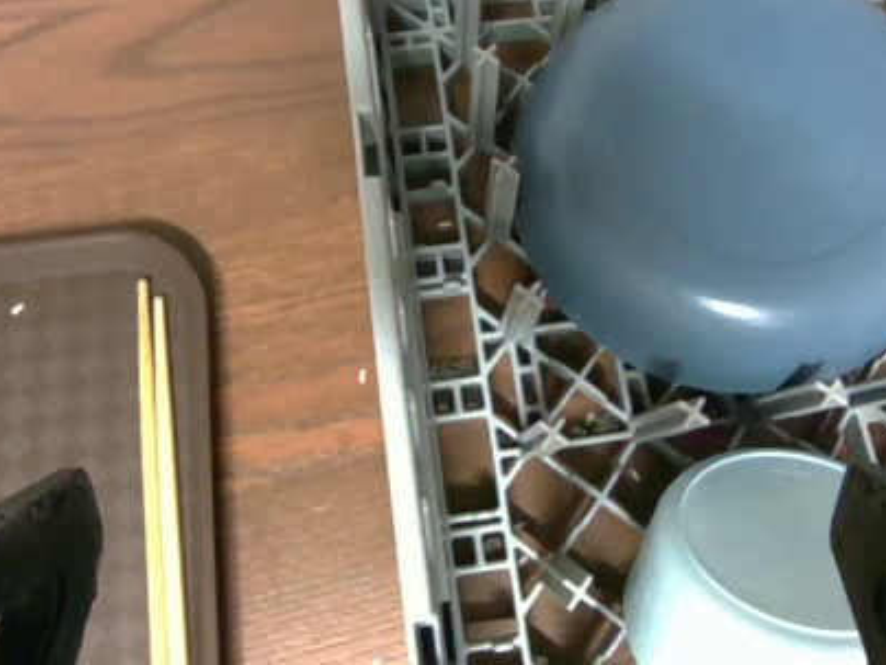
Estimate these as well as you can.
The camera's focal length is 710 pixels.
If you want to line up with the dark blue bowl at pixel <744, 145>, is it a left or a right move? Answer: Right
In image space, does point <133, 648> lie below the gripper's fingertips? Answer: Yes
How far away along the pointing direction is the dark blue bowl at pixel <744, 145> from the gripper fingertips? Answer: 8.0 inches
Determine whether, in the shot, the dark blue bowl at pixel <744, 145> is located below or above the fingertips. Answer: Above
